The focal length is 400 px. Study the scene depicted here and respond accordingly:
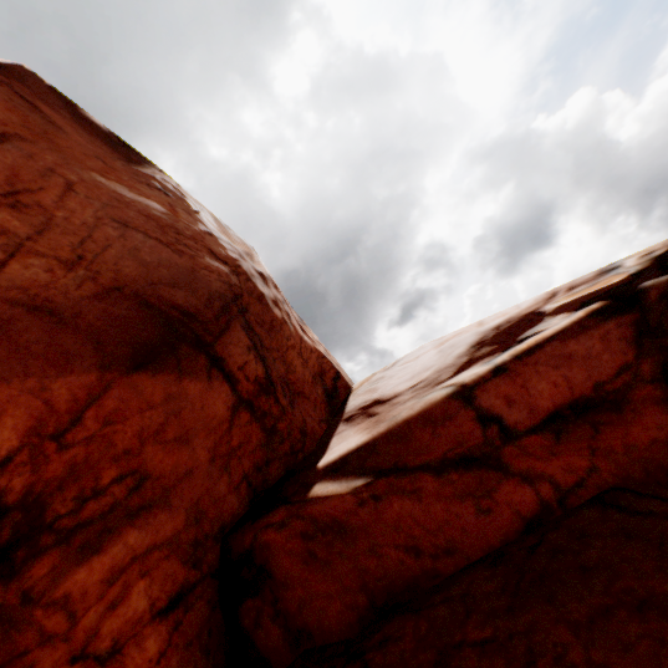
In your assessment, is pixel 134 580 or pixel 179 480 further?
pixel 179 480

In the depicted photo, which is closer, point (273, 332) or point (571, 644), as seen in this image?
point (571, 644)

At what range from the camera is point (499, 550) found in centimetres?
473

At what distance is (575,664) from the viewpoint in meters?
3.26

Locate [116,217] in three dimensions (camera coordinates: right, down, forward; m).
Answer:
(-3.45, -1.83, 6.26)

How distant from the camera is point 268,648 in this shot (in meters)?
4.92

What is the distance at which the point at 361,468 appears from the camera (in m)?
6.07

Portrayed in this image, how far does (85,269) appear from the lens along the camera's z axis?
5.36 metres

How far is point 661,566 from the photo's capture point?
3.77 meters

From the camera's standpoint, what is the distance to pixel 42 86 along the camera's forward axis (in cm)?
800

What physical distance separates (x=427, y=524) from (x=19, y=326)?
551 cm

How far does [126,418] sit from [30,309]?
1742mm

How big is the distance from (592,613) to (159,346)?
561 centimetres

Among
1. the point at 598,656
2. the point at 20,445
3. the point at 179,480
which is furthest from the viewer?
the point at 179,480

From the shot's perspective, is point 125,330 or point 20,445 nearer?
point 20,445

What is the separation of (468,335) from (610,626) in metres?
5.97

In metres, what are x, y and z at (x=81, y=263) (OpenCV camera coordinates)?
(-3.46, -0.96, 5.38)

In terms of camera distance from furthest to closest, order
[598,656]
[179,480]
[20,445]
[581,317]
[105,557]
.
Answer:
[581,317]
[179,480]
[105,557]
[20,445]
[598,656]

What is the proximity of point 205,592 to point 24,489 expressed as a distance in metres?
2.72

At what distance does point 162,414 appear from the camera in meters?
5.03

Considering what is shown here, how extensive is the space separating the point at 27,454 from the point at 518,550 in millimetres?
5451

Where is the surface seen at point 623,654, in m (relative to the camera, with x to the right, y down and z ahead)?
(2.36, 2.63, 3.21)

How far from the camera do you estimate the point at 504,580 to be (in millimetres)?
4231
